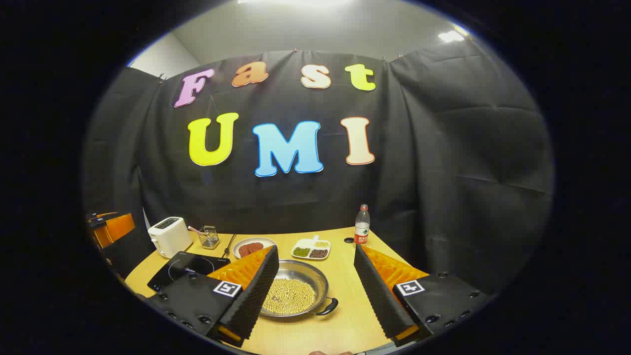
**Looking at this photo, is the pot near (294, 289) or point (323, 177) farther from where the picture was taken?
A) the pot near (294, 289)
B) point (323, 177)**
B) point (323, 177)

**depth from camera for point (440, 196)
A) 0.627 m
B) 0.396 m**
A) 0.627 m

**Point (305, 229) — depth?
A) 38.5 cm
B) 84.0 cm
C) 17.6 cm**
B) 84.0 cm

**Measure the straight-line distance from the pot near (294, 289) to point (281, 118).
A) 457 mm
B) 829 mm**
B) 829 mm

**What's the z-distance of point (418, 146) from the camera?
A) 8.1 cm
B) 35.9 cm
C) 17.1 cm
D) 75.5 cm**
D) 75.5 cm

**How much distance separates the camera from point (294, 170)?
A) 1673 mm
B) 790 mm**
B) 790 mm

